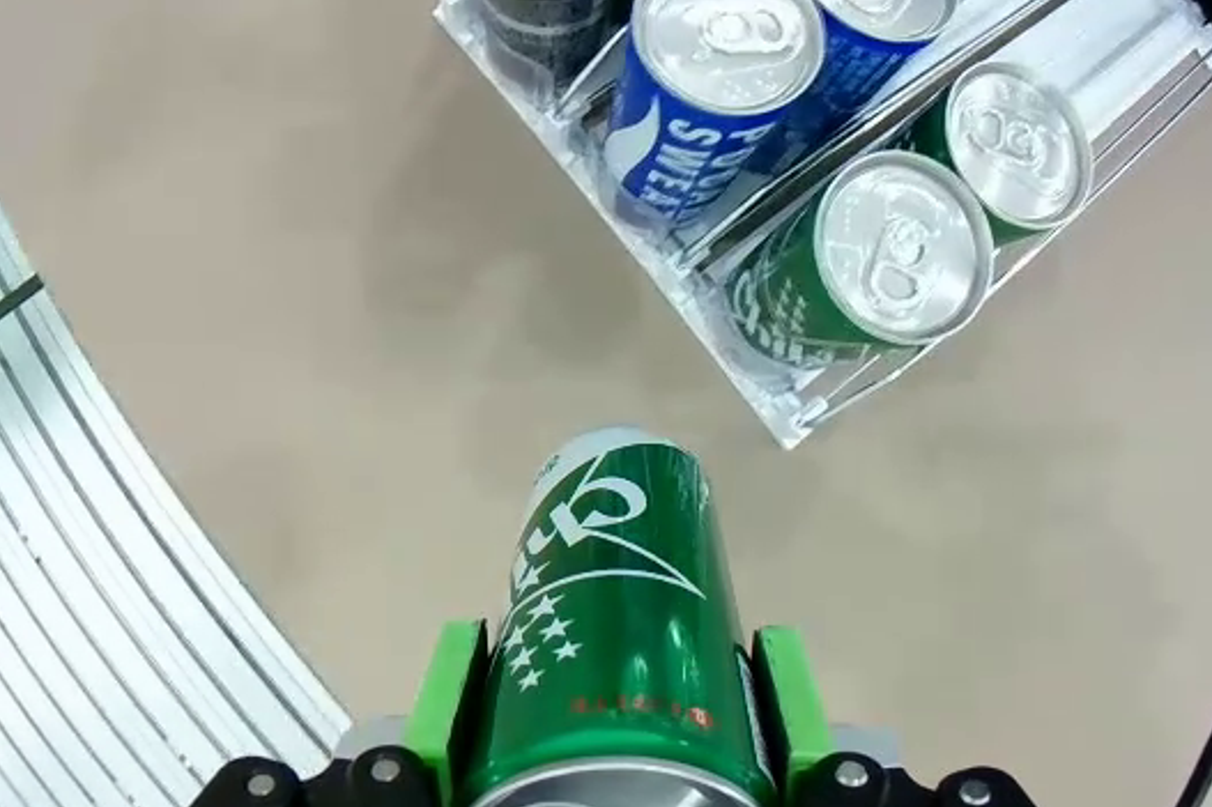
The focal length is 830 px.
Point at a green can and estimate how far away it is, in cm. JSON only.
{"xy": [886, 263], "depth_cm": 20.5}
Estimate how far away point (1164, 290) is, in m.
0.357
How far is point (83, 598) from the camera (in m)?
0.457
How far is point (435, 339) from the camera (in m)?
0.339
